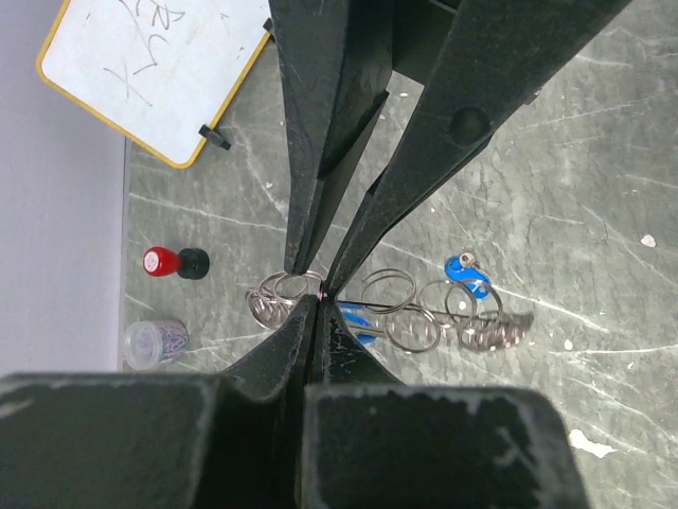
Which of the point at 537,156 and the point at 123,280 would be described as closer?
the point at 537,156

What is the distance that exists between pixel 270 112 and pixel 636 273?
0.419 meters

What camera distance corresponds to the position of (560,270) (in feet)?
1.193

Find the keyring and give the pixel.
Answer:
[284, 297]

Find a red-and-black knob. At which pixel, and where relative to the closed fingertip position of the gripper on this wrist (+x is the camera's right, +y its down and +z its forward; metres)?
[175, 262], offset (-0.197, -0.013, 0.348)

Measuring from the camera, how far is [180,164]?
0.530m

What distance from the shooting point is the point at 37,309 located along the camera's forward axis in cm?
53.0

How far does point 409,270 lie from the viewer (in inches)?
16.66

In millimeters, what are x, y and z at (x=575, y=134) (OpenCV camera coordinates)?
(211, -109, 365)

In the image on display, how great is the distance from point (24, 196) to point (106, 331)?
0.215 meters

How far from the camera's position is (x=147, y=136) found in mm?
518

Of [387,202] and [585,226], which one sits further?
[585,226]

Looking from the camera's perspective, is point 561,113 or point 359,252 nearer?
point 359,252

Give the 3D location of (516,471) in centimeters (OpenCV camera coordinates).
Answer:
(1.3, 1.6, 3.0)

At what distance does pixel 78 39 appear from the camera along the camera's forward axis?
48.5cm

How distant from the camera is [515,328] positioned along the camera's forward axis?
376mm

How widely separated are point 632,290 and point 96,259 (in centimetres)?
65.6

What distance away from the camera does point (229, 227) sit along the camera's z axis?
52.9 centimetres

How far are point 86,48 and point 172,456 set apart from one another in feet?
1.956
